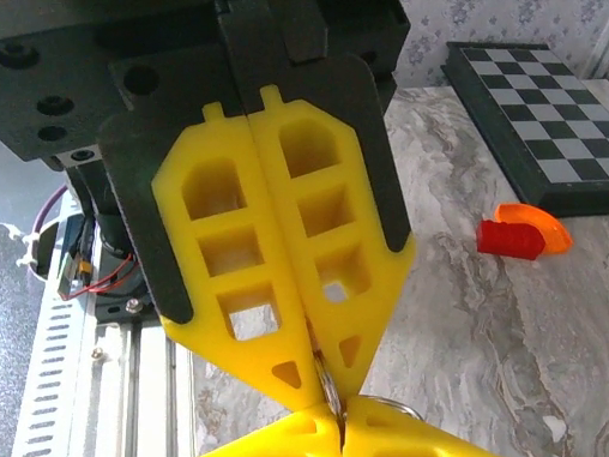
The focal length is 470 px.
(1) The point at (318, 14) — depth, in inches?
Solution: Approximately 3.6 inches
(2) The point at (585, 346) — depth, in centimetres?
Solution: Approximately 42.2 centimetres
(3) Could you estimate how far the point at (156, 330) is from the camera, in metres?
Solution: Approximately 0.427 metres
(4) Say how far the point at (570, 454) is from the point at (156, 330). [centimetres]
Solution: Approximately 36.6 centimetres
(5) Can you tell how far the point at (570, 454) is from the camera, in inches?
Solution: Approximately 14.0 inches
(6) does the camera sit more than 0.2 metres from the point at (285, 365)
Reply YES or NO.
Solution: NO
